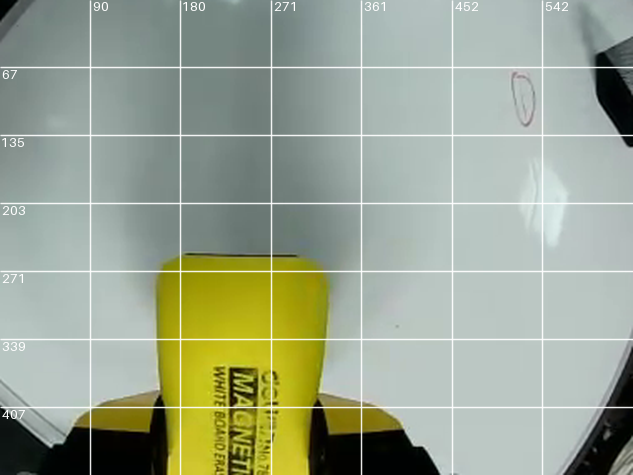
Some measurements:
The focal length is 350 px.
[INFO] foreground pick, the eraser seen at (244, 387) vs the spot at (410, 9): eraser seen at (244, 387)
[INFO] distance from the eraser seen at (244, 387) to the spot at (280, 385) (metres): 0.010
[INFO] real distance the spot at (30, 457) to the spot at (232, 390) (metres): 0.181
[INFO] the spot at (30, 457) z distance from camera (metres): 0.129
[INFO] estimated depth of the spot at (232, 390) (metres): 0.084
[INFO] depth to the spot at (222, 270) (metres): 0.088
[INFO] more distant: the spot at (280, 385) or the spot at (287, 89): spot at (287, 89)
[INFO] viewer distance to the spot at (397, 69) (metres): 0.177
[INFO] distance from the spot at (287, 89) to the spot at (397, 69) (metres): 0.065
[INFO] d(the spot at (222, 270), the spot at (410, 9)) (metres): 0.197
